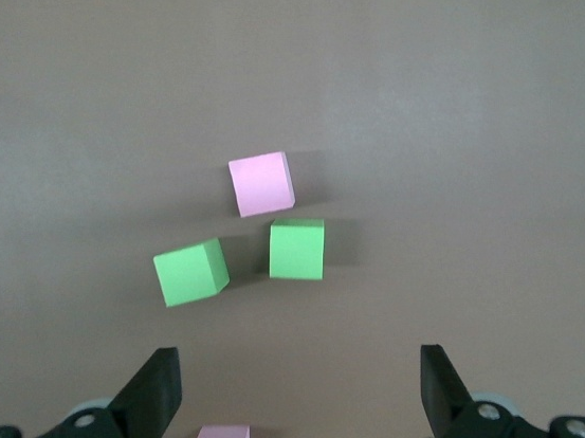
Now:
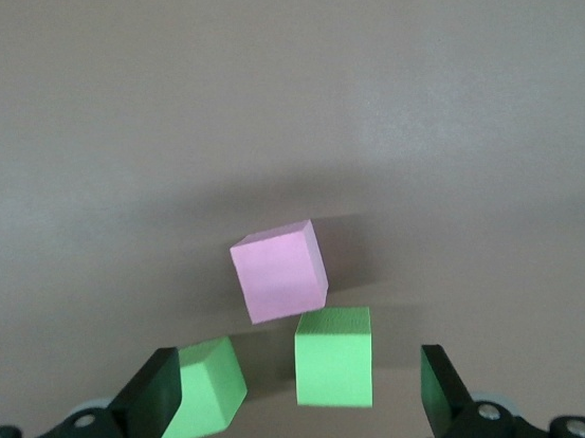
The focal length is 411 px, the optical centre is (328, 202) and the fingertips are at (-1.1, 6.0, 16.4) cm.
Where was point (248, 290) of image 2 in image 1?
[239, 192]
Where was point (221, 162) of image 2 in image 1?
[221, 106]
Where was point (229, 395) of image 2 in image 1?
[219, 272]
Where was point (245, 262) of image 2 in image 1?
[239, 172]
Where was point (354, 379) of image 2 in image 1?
[310, 261]
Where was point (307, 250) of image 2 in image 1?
[283, 166]
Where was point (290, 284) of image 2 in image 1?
[269, 189]
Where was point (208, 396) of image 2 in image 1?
[205, 269]
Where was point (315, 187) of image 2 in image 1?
[289, 129]
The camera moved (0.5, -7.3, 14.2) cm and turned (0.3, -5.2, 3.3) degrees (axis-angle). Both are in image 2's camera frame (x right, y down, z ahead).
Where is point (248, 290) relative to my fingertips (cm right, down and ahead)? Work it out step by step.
Match in image 1: (239, 192)
Lens distortion: small
With the camera's turn undone = (239, 192) rotated by (-0.3, 5.2, -3.3) degrees = (277, 198)
Disparity in y = 198 − 290 = -92 px
Pixels from centre = 198 − 202 = -4 px
Depth = (focal length × move down − pixels from centre × move ahead) ÷ disparity = (411 × (-7.3) − (-4) × 14.2) ÷ (-92) = (-3000.3 − (-56.8)) ÷ (-92) = -2943.5 ÷ (-92) = 32.0 cm
Right of the camera = (x − centre x) × depth ÷ focal length = (248 − 328) × 32.0 ÷ 411 = -6.2 cm
Down from the camera = (y − centre y) × depth ÷ focal length = (290 − 202) × 32.0 ÷ 411 = 6.9 cm
Offset = (right, down, depth) − fingertips = (-6.2, 6.9, 32.0) − (-1.1, 6.0, 16.4) = (-5.1, 0.9, 15.6) cm
Between the fingers? no
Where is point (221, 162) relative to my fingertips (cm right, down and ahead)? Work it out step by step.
Match in image 1: (221, 106)
Lens distortion: small
With the camera's turn undone = (221, 106) rotated by (-0.3, 5.2, -3.3) degrees = (255, 115)
Disparity in y = 115 − 162 = -47 px
Pixels from centre = 115 − 202 = -87 px
Depth = (focal length × move down − pixels from centre × move ahead) ÷ disparity = (411 × (-7.3) − (-87) × 14.2) ÷ (-47) = (-3000.3 − (-1235.4)) ÷ (-47) = -1764.9 ÷ (-47) = 37.6 cm
Right of the camera = (x − centre x) × depth ÷ focal length = (221 − 328) × 37.6 ÷ 411 = -9.8 cm
Down from the camera = (y − centre y) × depth ÷ focal length = (162 − 202) × 37.6 ÷ 411 = -3.7 cm
Offset = (right, down, depth) − fingertips = (-9.8, -3.7, 37.6) − (-1.1, 6.0, 16.4) = (-8.7, -9.7, 21.2) cm
Between the fingers? no
